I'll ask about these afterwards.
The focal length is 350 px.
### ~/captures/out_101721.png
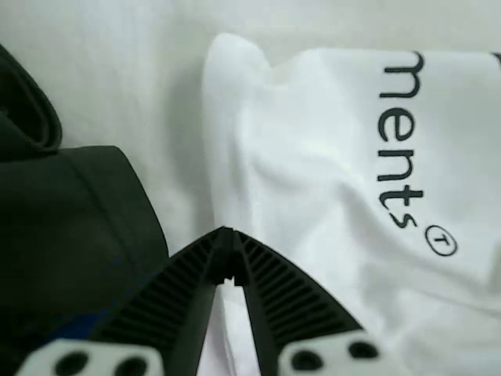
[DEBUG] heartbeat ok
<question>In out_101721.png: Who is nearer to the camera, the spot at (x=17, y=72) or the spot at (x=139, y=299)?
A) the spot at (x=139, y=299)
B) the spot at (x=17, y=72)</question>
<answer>A)</answer>
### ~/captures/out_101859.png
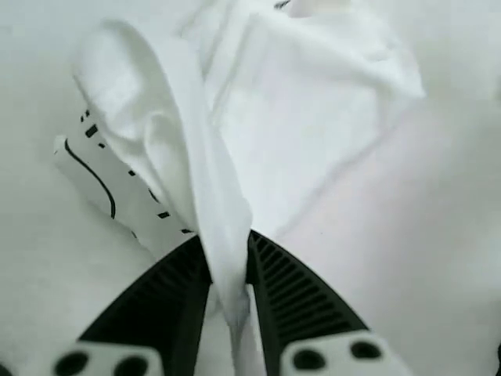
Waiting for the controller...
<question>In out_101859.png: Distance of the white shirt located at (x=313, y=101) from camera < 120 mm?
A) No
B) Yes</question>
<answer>A)</answer>
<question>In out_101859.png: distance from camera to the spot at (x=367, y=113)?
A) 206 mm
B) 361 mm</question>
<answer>A)</answer>
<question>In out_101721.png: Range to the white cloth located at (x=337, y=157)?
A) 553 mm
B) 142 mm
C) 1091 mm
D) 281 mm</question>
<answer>B)</answer>
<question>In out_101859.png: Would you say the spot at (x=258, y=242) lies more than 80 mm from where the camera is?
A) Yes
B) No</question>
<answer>A)</answer>
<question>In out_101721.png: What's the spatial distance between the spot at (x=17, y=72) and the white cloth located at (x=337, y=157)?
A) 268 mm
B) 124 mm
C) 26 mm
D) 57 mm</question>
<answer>B)</answer>
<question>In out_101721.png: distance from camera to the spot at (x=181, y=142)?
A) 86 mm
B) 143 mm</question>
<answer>B)</answer>
